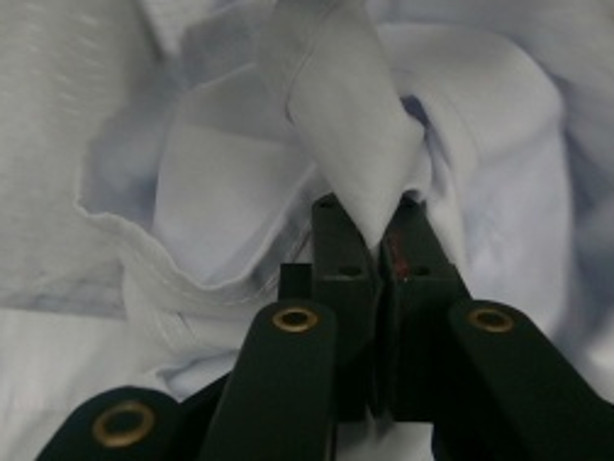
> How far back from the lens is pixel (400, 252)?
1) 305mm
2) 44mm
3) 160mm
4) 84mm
4)
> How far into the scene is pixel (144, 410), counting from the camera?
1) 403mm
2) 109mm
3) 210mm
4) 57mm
4)
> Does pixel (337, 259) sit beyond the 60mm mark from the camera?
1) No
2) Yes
2)
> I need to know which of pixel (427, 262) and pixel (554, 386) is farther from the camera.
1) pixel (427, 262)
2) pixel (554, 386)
1)
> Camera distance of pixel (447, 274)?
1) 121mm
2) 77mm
2)
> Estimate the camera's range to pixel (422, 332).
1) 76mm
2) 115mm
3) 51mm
1)
